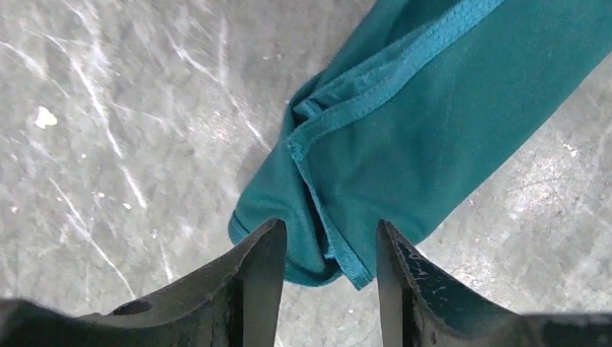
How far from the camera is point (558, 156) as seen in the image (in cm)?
18.1

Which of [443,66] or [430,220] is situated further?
[430,220]

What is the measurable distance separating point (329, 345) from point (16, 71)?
220 millimetres

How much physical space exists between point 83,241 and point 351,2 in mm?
200

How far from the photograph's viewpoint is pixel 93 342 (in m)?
0.044

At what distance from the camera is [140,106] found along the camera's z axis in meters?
0.227

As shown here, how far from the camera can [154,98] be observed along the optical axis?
0.735 feet

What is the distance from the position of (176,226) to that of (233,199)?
39 millimetres

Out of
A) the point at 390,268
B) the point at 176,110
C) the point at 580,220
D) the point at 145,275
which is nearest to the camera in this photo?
the point at 390,268

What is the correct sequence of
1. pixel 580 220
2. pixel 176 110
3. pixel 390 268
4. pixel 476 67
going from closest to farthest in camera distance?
1. pixel 390 268
2. pixel 476 67
3. pixel 580 220
4. pixel 176 110

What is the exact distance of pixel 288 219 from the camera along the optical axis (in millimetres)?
195

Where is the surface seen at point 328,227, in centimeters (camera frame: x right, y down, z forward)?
(1.0, 2.3, 18.7)

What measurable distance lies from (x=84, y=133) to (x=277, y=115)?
10.7 cm

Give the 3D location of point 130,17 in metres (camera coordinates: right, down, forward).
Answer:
(-0.082, -0.074, 0.215)

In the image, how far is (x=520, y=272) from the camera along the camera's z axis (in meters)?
0.201

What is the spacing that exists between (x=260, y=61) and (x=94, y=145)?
0.105 m

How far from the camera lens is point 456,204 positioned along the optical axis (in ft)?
0.601

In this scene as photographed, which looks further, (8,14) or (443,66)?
(8,14)

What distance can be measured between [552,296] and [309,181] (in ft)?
0.432

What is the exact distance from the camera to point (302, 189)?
0.616 ft

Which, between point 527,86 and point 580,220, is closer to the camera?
point 527,86

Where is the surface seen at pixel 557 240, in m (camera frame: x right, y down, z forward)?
(0.117, 0.031, 0.192)

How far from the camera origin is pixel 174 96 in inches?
8.69
